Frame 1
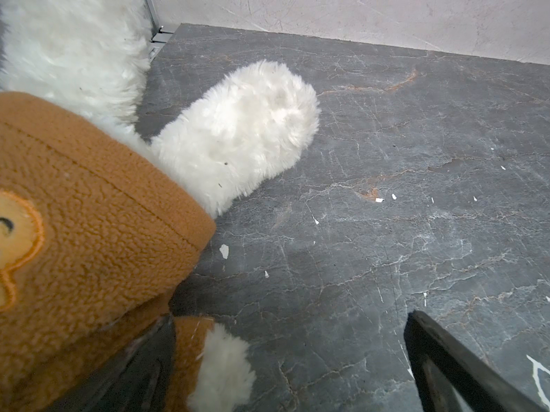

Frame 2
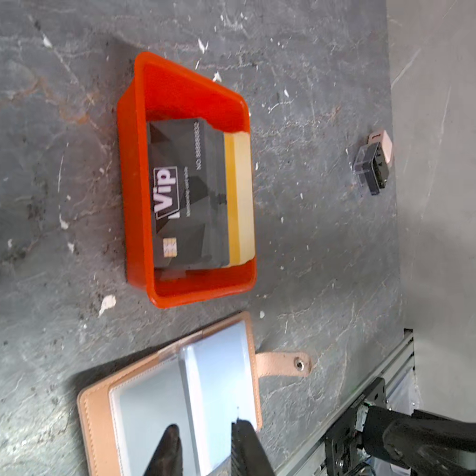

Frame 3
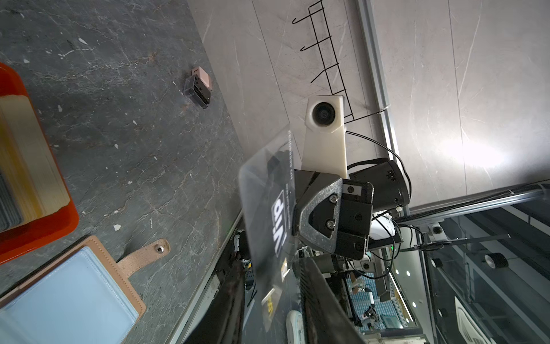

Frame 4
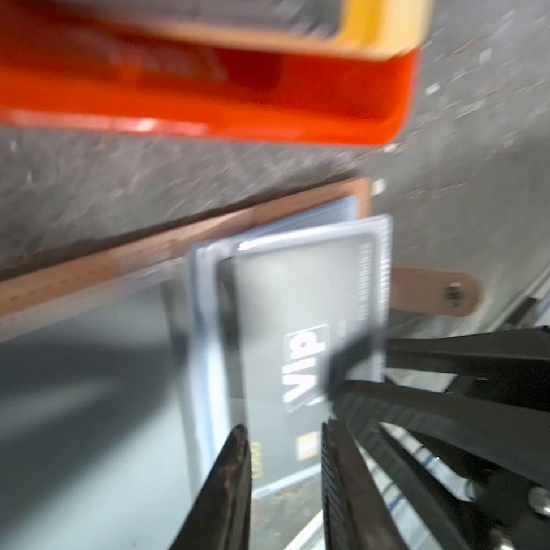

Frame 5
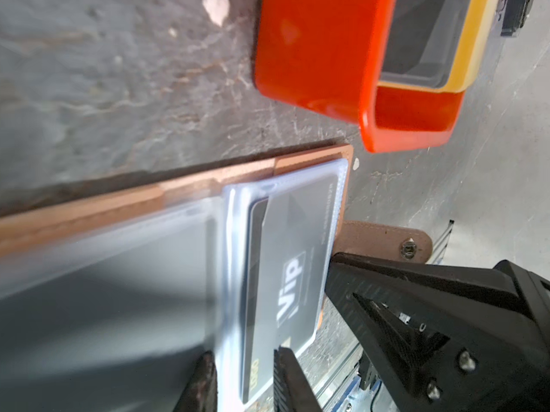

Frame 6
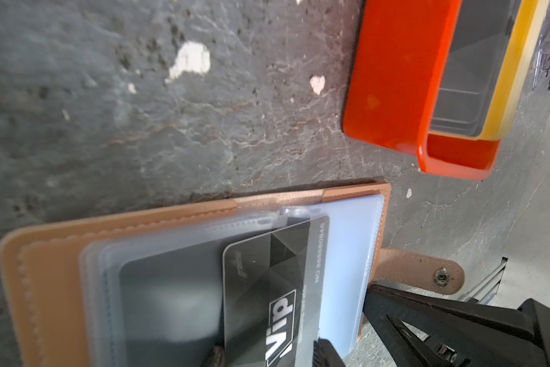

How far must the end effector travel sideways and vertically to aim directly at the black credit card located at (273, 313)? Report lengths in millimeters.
right: 2 millimetres and up: 8 millimetres
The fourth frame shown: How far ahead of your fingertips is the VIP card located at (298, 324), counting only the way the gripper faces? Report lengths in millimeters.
39 millimetres
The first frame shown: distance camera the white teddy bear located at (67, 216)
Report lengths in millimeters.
89 millimetres
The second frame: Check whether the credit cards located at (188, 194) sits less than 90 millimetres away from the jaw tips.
no
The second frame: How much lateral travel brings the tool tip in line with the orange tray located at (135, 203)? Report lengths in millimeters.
left: 40 millimetres
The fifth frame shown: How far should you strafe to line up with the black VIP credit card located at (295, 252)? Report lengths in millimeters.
right: 21 millimetres
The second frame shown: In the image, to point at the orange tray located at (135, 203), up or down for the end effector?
up
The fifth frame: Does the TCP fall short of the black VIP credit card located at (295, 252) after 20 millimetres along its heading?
yes
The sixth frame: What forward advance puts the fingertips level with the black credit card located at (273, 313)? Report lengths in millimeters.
14 millimetres
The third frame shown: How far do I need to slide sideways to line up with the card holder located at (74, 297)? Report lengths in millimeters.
left: 179 millimetres
